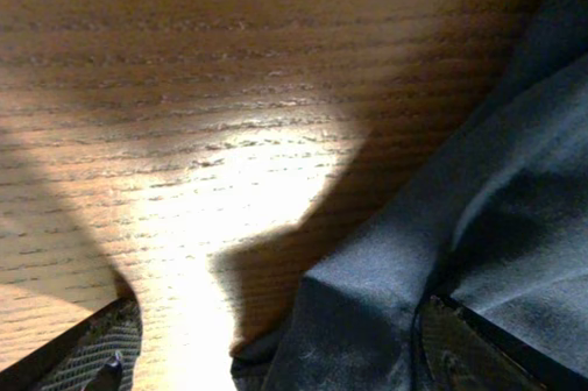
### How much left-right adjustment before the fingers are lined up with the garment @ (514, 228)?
Right 2.1 inches

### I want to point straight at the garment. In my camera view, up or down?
Up

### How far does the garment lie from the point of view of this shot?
3.4 inches

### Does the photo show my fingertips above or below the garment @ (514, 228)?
Below

